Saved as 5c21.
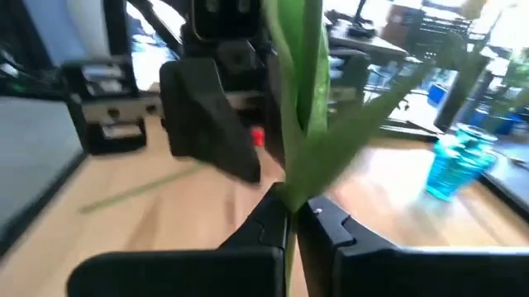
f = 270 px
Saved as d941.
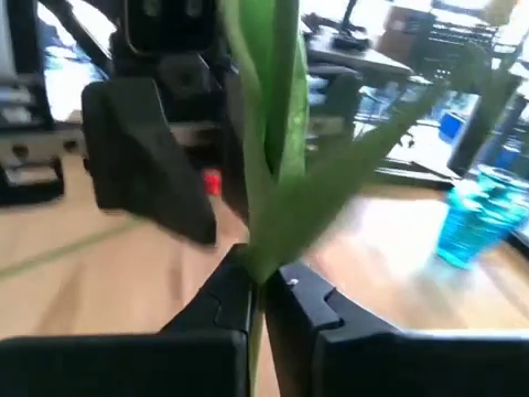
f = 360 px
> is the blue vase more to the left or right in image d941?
Right.
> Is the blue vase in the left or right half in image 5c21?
Right.
